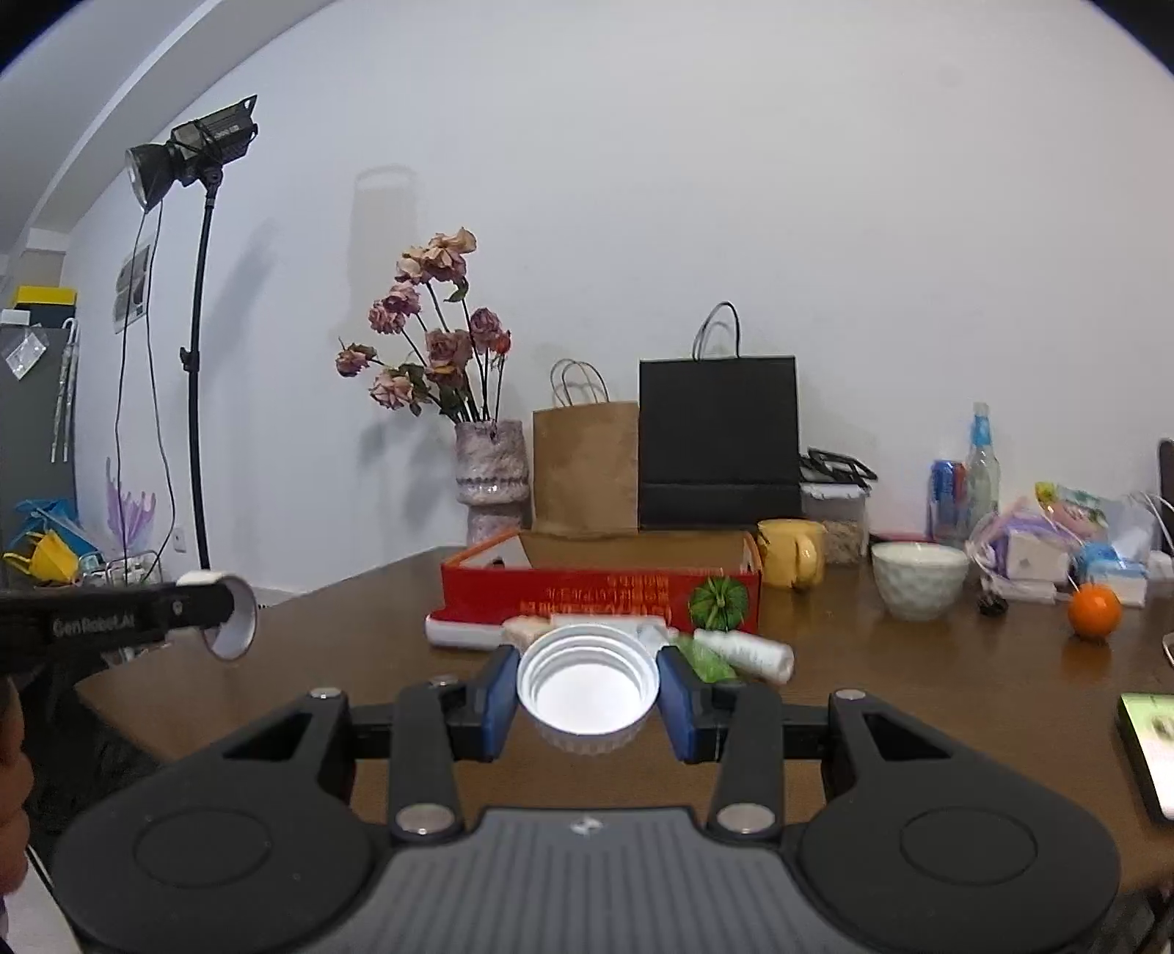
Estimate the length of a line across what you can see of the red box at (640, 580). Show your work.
Actual size ≈ 32.7 cm
Opposite edges: (441, 578), (760, 582)
Size in the image = √((760 − 441)² + (582 − 578)²) = 319 px
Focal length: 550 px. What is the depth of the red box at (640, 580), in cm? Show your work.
Distance = focal length × actual size / size in the image = 550 × 32.7 / 319 = 56.4 cm
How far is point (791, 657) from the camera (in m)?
0.415
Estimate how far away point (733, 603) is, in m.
0.505
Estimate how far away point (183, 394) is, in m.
1.383
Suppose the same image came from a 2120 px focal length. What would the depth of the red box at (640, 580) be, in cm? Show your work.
Distance = focal length × actual size / size in the image = 2120 × 32.7 / 319 = 217.3 cm
